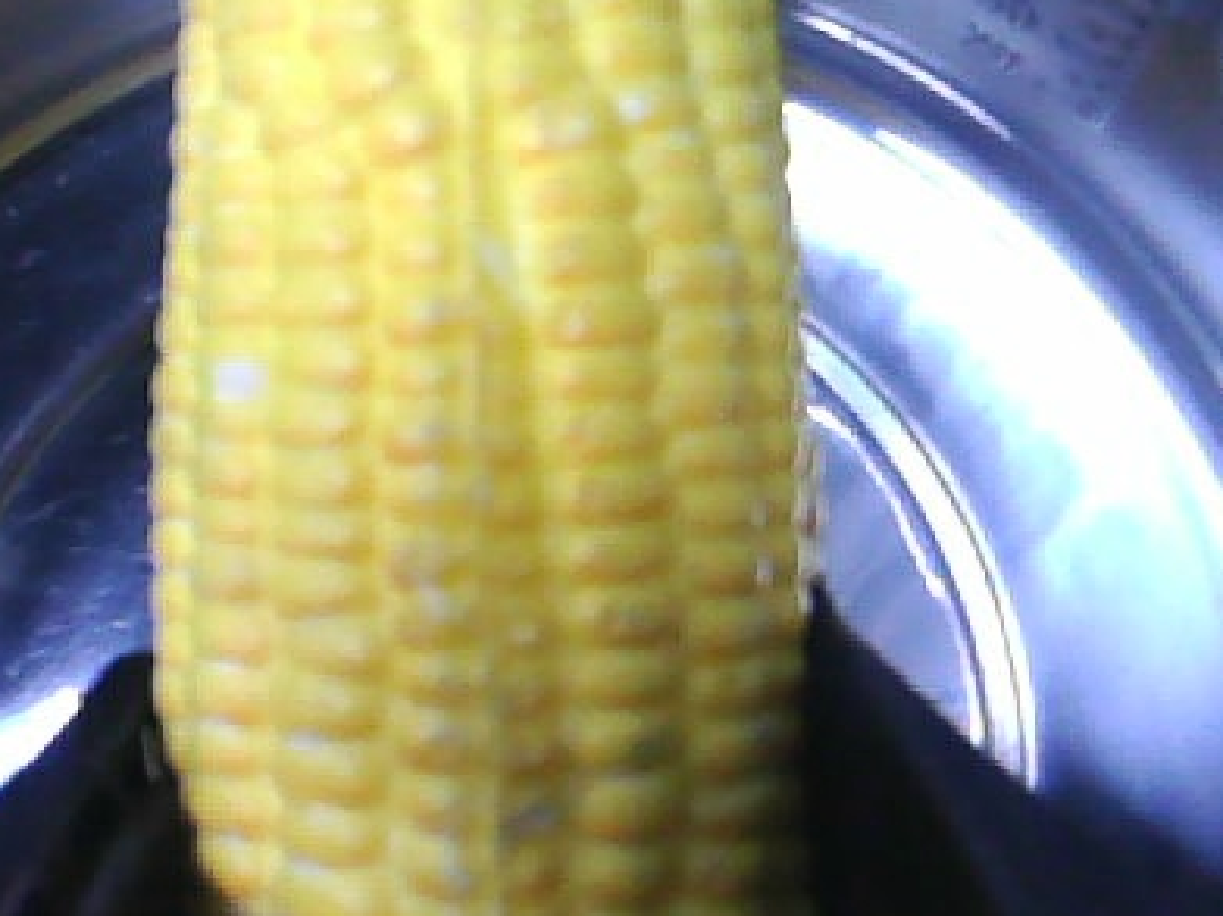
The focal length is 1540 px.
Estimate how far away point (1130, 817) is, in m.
0.15
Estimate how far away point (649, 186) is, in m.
0.10
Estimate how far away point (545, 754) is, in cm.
9.1
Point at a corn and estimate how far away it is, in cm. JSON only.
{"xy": [486, 548], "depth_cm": 9.2}
